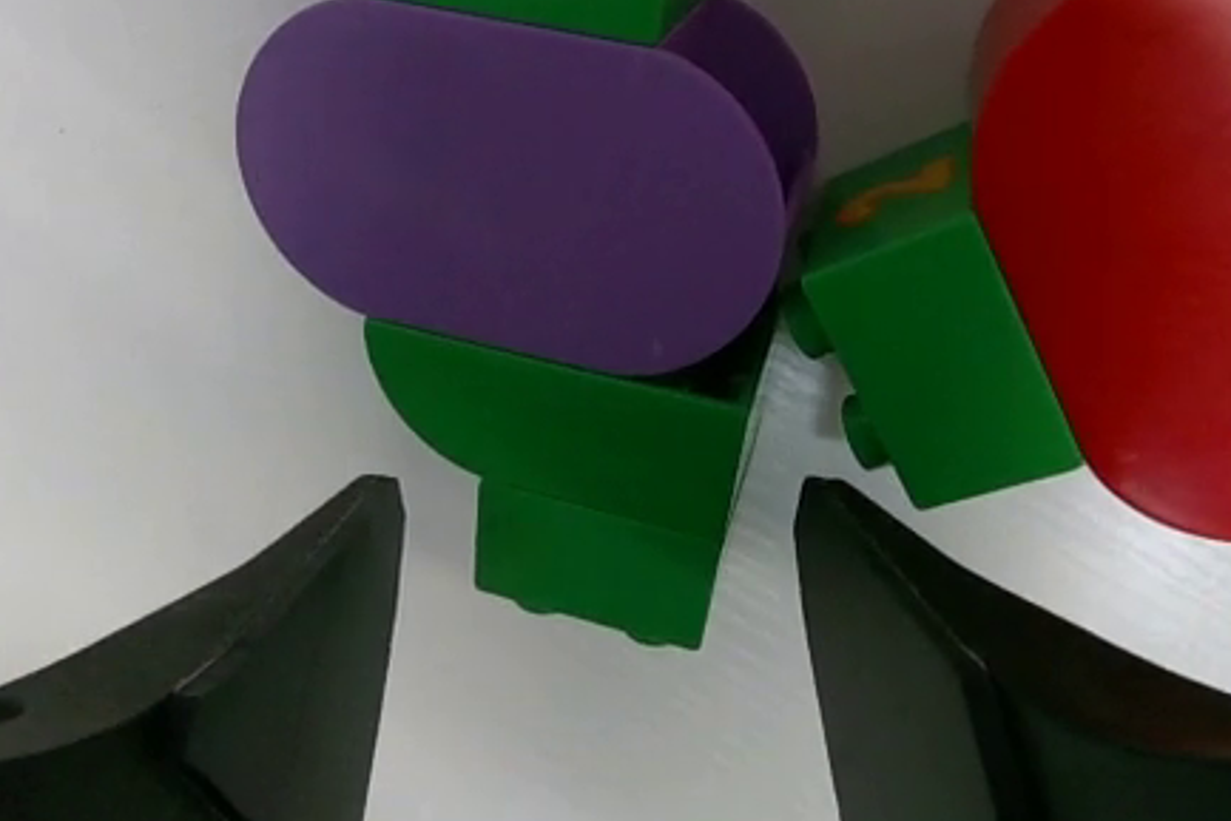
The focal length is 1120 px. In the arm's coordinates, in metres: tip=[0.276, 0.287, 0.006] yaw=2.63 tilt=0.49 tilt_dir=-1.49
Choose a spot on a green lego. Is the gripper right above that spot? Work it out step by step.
Green lego: pixel (902, 291)
Going straight down, the gripper lands at: (596, 494)
Offset right in the image ≈ 0.036 m
Offset up in the image ≈ 0.038 m
Image right, in the arm's axes = (cos(yaw), sin(yaw)) = (cos(2.63), sin(2.63)) = (-0.872, 0.490)
Image up, in the arm's axes = (-sin(yaw), cos(yaw)) = (-0.490, -0.872)
Move = offset right × image right + offset up × image up = 0.036 × (-0.872, 0.490) + 0.038 × (-0.490, -0.872) = (-0.050, -0.015) m
New position = tip + move = (0.276, 0.287) + (-0.050, -0.015) = (0.226, 0.272) m
Length of the move = √((-0.050)² + (-0.015)²) = 0.052 m
Lined up (within 0.02 m)? 0.052 ≥ 0.02, so no
